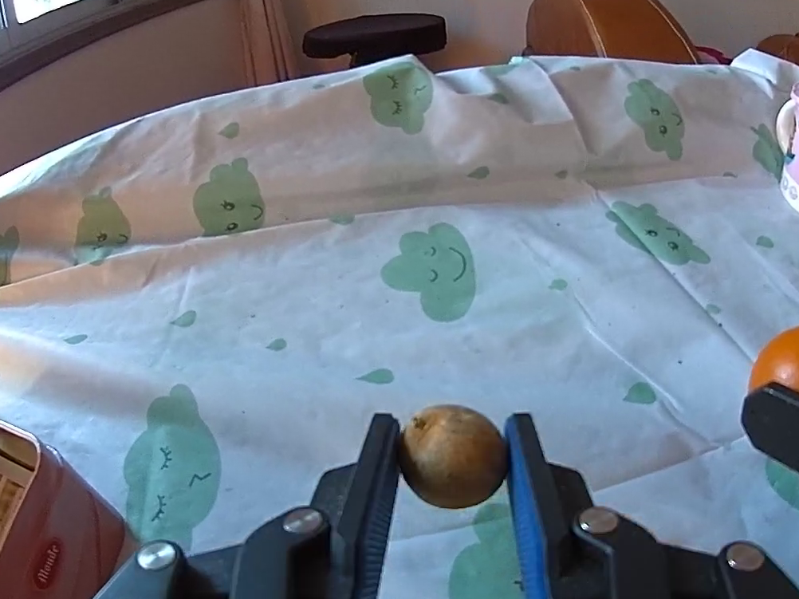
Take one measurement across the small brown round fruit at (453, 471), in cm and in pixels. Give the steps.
Real size ≈ 2.4 cm
Edge pixels: (453, 404), (453, 510)
Size in the image = 510 - 404 = 106 px
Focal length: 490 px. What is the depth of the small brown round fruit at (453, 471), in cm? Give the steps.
Depth = focal length × real size / size in the image = 490 × 2.4 / 106 = 11.1 cm
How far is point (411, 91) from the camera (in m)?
0.286
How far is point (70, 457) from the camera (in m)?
0.147
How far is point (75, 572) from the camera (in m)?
0.099
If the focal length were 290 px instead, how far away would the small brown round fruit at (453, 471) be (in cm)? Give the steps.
Depth = focal length × real size / size in the image = 290 × 2.4 / 106 = 6.6 cm
